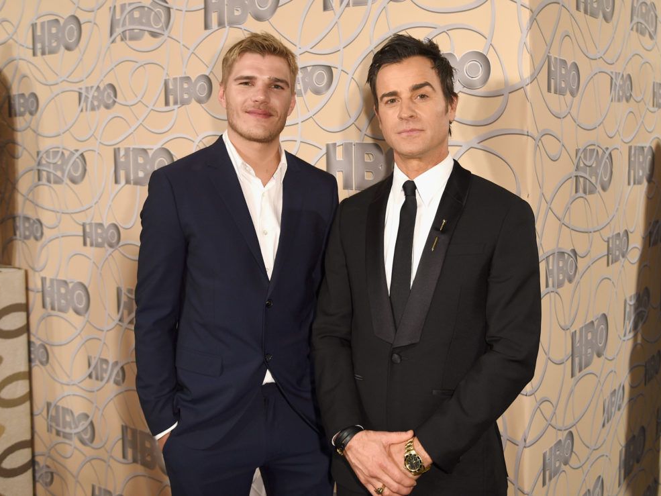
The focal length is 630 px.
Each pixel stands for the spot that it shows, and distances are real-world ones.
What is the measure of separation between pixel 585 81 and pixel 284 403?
1.35 m

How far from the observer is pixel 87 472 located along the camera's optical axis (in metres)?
2.92

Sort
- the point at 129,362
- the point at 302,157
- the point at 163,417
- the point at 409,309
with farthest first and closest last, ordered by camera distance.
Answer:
the point at 129,362 > the point at 302,157 > the point at 163,417 > the point at 409,309

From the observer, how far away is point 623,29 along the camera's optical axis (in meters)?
2.26

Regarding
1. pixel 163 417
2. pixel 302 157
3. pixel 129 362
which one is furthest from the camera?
pixel 129 362

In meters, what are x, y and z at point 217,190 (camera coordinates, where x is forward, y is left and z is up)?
(1.66, 0.30, 0.15)

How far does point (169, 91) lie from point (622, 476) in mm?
2318

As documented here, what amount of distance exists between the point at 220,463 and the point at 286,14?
1.39 meters

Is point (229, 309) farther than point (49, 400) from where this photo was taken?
No

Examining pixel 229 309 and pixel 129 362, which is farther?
pixel 129 362

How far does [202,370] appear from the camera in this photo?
1653mm

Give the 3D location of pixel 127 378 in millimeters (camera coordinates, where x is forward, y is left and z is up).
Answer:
(2665, 857, -549)

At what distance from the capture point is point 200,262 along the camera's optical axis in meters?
1.64

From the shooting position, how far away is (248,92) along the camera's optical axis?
167 centimetres

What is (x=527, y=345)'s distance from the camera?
1.33 m

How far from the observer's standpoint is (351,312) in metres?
1.57

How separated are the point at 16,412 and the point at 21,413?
0.07 ft

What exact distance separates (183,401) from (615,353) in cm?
161

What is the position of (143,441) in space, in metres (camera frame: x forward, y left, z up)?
(2.63, 0.78, -0.80)

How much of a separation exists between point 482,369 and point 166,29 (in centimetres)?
175

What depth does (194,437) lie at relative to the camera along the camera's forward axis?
1.64 m

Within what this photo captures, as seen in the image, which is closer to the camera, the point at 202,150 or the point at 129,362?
the point at 202,150

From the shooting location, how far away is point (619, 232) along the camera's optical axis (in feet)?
7.57
